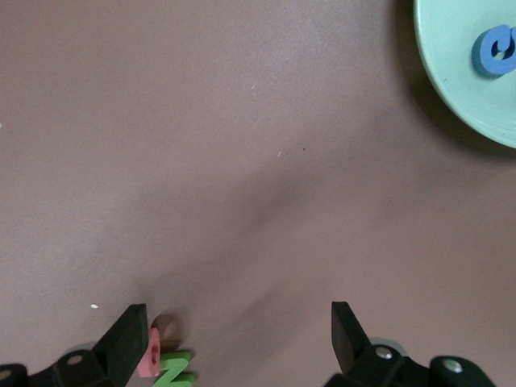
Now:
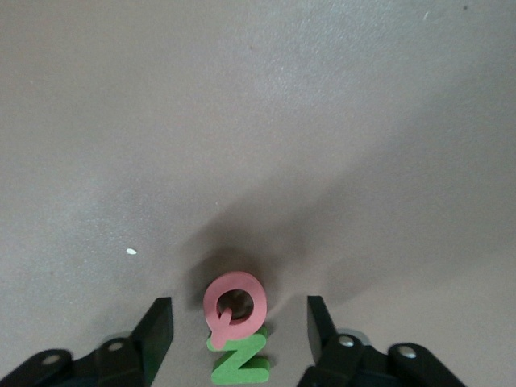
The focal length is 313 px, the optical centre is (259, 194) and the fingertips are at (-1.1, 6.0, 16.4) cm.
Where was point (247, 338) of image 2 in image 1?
[174, 361]
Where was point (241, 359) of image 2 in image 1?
[172, 375]
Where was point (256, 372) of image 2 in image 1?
[182, 383]
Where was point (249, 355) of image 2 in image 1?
[177, 372]
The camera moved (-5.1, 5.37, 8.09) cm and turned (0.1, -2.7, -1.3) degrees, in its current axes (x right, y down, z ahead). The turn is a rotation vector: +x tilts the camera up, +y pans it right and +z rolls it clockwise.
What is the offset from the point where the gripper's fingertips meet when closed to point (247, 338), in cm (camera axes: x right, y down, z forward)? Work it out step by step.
Same point in image 1: (174, 361)
Lens distortion: small
Without the rotation = (174, 361) rotated by (-0.1, 2.7, 1.3) degrees = (186, 358)
Parallax in x = 186 - 247 = -61 px
Pixels from centre = 186 - 259 = -73 px
Depth = (focal length * move right - pixels from centre * move ahead) / parallax = (313 * (-5.1) - (-73) * 8.09) / (-61) = (-1596.3 - (-590.57)) / (-61) = -1005.73 / (-61) = 16.5 cm
Right of the camera = (x - centre x) * depth / focal length = (247 - 259) * 16.5 / 313 = -0.6 cm
Down from the camera = (y - centre y) * depth / focal length = (338 - 194) * 16.5 / 313 = 7.6 cm
From the fingertips = (right, down, depth) - fingertips = (-0.6, 7.6, 16.5) - (-1.1, 6.0, 16.4) = (0.5, 1.6, 0.1) cm
Would the fingertips close on that exact spot? maybe
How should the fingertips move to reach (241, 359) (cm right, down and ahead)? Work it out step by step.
Same point in image 1: (172, 375)
Lens distortion: small
Without the rotation = (172, 375) rotated by (-0.1, 2.7, 1.3) degrees = (184, 372)
Parallax in x = 184 - 241 = -57 px
Pixels from centre = 184 - 259 = -75 px
Depth = (focal length * move right - pixels from centre * move ahead) / parallax = (313 * (-5.1) - (-75) * 8.09) / (-57) = (-1596.3 - (-606.75)) / (-57) = -989.55 / (-57) = 17.4 cm
Right of the camera = (x - centre x) * depth / focal length = (241 - 259) * 17.4 / 313 = -1.0 cm
Down from the camera = (y - centre y) * depth / focal length = (359 - 194) * 17.4 / 313 = 9.2 cm
From the fingertips = (right, down, depth) - fingertips = (-1.0, 9.2, 17.4) - (-1.1, 6.0, 16.4) = (0.1, 3.2, 1.0) cm
Would the fingertips close on that exact spot? no
